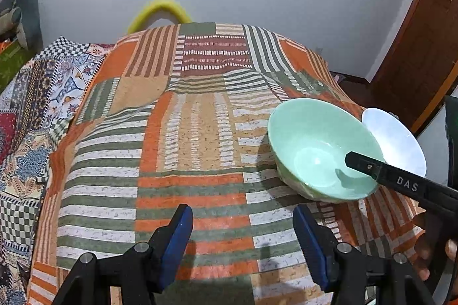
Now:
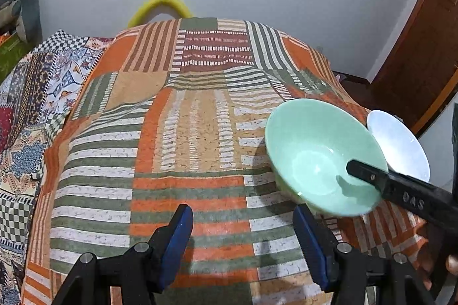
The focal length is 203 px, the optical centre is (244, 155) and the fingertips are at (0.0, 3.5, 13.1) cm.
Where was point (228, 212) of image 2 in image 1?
[229, 208]
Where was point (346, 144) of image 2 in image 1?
[344, 139]
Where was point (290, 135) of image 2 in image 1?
[287, 133]
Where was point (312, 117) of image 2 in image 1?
[310, 115]
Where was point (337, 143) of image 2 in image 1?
[336, 138]
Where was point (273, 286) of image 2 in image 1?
[272, 277]
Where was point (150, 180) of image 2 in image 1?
[154, 179]
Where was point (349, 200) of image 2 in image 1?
[348, 191]
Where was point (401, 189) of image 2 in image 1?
[395, 175]
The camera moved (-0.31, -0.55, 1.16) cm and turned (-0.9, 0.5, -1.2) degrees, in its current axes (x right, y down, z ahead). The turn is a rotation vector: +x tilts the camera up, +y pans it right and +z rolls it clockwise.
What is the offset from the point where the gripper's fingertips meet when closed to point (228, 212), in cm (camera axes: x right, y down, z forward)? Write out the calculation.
Match in image 1: (229, 208)
Lens distortion: small
Corrected for the turn = (229, 208) rotated by (0.9, -0.5, 1.2) degrees = (226, 204)
Disparity in y = 204 − 212 = -8 px, too small to triangulate
Depth by eye ≈ 19.2 cm
Right of the camera = (x − centre x) × depth ÷ focal length = (228 − 244) × 19.2 ÷ 203 = -1.5 cm
Down from the camera = (y − centre y) × depth ÷ focal length = (212 − 155) × 19.2 ÷ 203 = 5.4 cm
From the fingertips = (right, down, depth) − fingertips = (-1.5, 5.4, 19.2) − (0.0, 3.5, 13.1) = (-1.5, 1.9, 6.1) cm
Between the fingers? no
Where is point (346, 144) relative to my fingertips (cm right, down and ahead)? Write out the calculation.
Match in image 1: (344, 139)
Lens distortion: too large to triangulate
Depth by eye ≈ 23.3 cm
Right of the camera ≈ 12.8 cm
Down from the camera ≈ -1.5 cm
From the fingertips = (right, down, depth) − fingertips = (12.8, -1.5, 23.3) − (0.0, 3.5, 13.1) = (12.8, -5.0, 10.2) cm
Between the fingers? no
